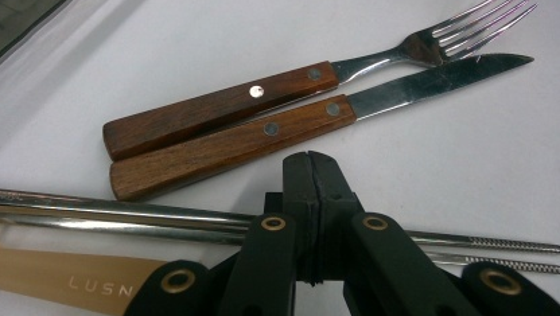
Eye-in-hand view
Compute the depth of the matching knife seen at x=264, y=133 in camera coordinates. Reply in plain English. -> The matching knife seen at x=264, y=133 sits 11.7 centimeters from the camera.
Not the pixel distance, the real one: how far is the matching knife seen at x=264, y=133 from the tan paper sleeve seen at x=61, y=281? Reply in plain English. -> The straight-line distance between the matching knife seen at x=264, y=133 and the tan paper sleeve seen at x=61, y=281 is 8.6 centimeters.
What depth would a depth sensor at the camera report for the spot at x=167, y=80? Reply in plain English. -> In this image, the depth of the spot at x=167, y=80 is roughly 13.4 centimeters.
